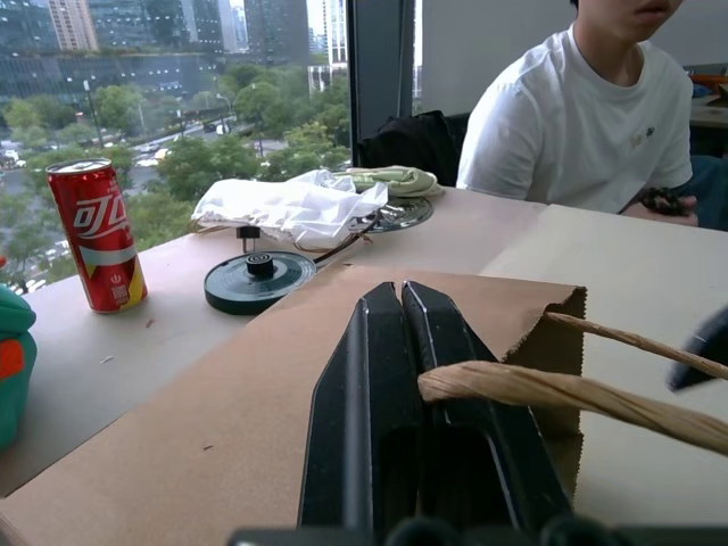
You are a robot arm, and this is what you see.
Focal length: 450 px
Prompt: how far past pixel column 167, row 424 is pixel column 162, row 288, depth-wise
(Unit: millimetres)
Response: 341 millimeters

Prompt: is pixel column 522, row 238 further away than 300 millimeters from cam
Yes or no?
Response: yes

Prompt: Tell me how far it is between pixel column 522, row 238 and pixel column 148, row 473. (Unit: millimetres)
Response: 541 millimeters

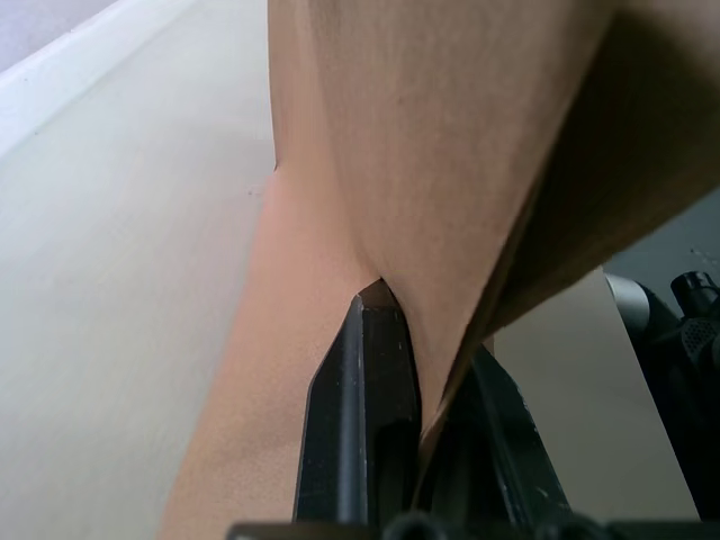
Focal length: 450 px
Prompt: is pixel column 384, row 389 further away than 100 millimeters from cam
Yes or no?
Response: no

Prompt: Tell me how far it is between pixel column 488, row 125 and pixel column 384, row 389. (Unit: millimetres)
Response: 40 millimeters

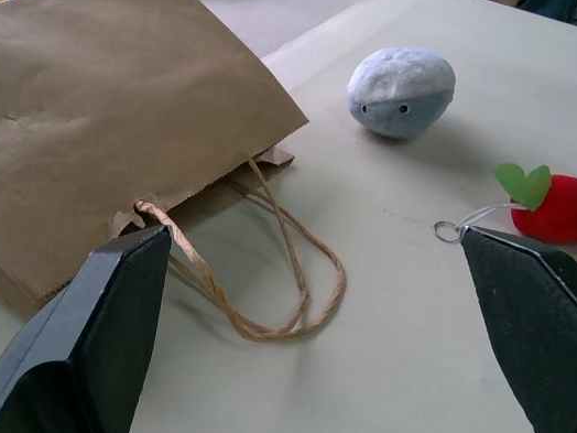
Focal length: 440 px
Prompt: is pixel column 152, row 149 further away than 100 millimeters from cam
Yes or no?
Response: yes

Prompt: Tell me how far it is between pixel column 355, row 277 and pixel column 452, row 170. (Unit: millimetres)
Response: 143 millimeters

